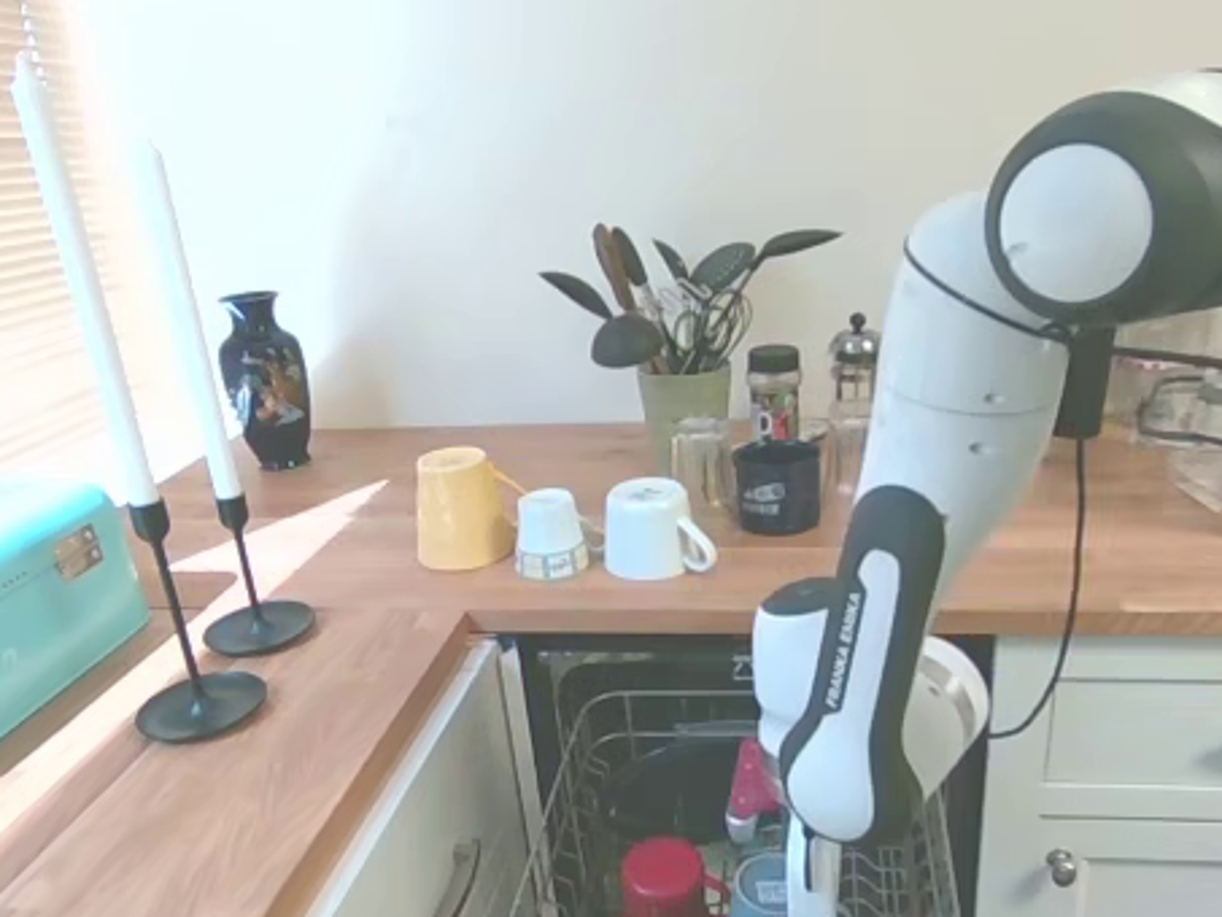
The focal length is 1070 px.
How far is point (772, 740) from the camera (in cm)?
83.5
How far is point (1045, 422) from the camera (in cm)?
64.1
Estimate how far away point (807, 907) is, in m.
0.81
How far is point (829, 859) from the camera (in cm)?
80.8
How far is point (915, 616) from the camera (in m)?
0.64
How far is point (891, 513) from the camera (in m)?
0.64
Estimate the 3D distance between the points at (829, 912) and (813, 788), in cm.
15.5
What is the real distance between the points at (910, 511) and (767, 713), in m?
0.25
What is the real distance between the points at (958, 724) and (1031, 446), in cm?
20.8
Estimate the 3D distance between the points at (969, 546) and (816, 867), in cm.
29.8
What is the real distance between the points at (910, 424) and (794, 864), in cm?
35.8
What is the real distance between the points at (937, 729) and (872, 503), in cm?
17.5
